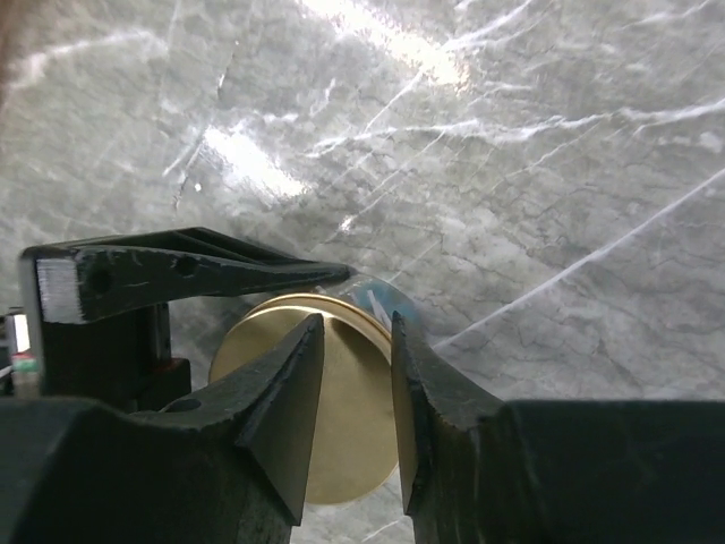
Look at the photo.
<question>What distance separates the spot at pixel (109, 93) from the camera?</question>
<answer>Roughly 24.0 cm</answer>
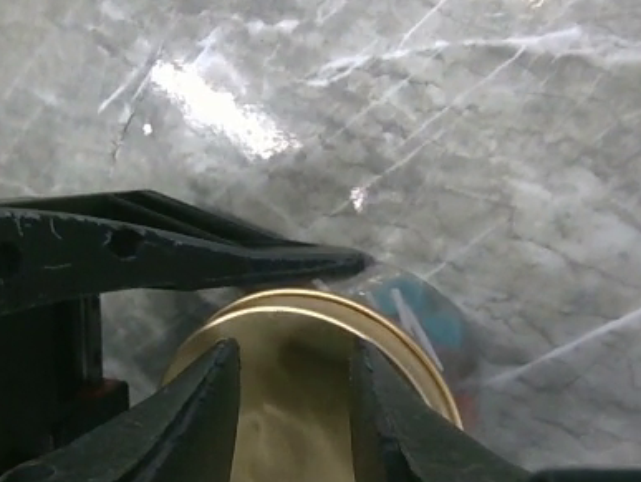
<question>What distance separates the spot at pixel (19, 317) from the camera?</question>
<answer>Roughly 16.1 cm</answer>
